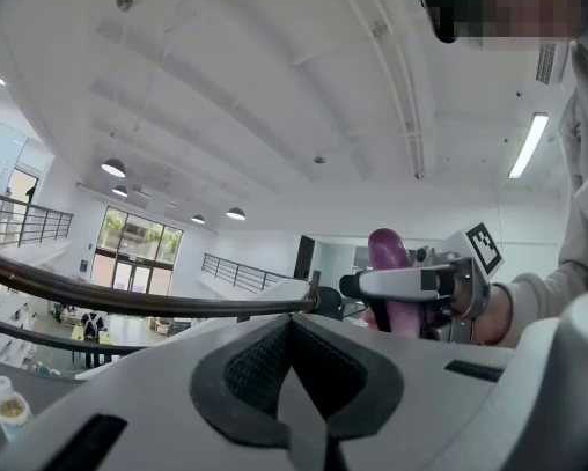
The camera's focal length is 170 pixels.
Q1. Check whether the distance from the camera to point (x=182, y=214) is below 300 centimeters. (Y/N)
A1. N

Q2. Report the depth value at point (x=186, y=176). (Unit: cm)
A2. 501.1 centimeters

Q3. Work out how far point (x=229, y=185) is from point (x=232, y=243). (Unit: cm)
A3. 233.8 centimeters

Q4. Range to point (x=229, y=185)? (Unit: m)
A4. 5.536 meters

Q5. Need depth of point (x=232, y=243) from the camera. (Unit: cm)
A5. 669.1 centimeters

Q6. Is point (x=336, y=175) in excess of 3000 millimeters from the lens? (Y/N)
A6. Y

